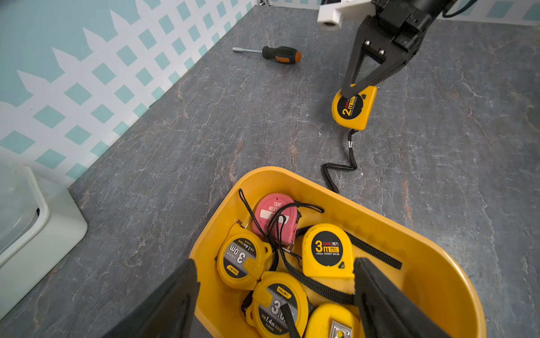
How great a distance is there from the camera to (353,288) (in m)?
0.210

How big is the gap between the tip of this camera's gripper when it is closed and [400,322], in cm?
5.5

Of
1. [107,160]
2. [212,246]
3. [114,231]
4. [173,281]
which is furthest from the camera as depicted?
[107,160]

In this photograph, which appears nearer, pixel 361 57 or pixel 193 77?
pixel 361 57

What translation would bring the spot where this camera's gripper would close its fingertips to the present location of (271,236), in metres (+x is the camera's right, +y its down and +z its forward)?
(-0.002, 0.033, 0.134)

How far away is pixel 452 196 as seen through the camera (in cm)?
24.0

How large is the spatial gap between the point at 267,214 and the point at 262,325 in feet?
0.351

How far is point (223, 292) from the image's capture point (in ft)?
0.709

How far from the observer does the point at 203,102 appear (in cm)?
42.8

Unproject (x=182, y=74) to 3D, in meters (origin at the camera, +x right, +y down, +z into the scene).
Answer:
(-0.254, -0.235, 0.531)

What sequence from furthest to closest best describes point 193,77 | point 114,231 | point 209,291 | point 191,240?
point 193,77, point 114,231, point 191,240, point 209,291

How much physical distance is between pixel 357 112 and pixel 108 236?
1.395ft

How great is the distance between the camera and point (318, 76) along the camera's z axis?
1.296 ft

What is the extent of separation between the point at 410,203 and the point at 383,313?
0.751ft

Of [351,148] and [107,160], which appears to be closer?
[351,148]

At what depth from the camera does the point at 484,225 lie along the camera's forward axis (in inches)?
8.61

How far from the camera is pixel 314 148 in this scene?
1.026 feet

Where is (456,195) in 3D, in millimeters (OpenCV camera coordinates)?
(233, 38, 239)

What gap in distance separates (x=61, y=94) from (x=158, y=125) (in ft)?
0.529

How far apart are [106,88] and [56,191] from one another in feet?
0.685

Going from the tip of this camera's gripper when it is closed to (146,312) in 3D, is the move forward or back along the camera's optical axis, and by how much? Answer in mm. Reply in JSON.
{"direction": "back", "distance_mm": 31}

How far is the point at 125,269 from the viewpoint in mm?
274

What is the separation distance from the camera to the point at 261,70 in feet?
1.460

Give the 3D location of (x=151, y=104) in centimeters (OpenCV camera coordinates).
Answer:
(-31.4, -14.2, 48.6)

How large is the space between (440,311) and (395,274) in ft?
0.143

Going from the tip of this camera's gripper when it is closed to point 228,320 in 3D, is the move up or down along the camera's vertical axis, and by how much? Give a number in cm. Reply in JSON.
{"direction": "down", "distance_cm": 9.5}

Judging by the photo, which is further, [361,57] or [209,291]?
[361,57]
